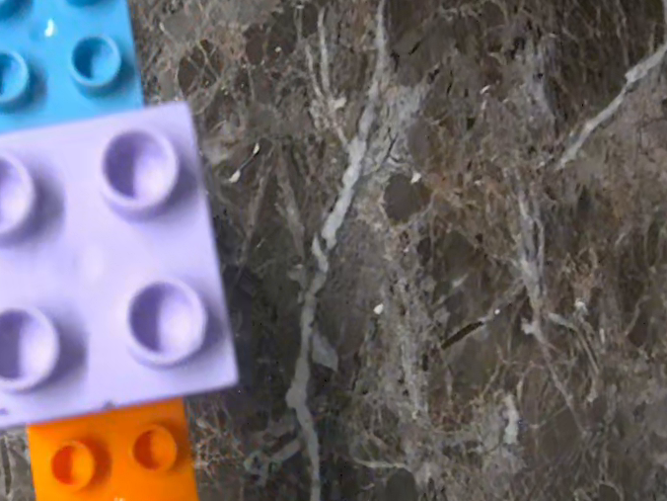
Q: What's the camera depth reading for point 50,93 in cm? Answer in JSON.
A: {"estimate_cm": 11.0}
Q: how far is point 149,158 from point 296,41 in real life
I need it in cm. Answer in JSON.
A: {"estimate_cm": 19.4}
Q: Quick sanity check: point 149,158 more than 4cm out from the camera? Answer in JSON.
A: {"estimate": true}
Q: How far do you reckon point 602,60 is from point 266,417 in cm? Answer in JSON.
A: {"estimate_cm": 17.4}
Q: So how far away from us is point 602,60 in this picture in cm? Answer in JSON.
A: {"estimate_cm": 29.7}
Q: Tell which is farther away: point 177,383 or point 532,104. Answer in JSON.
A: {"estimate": "point 532,104"}
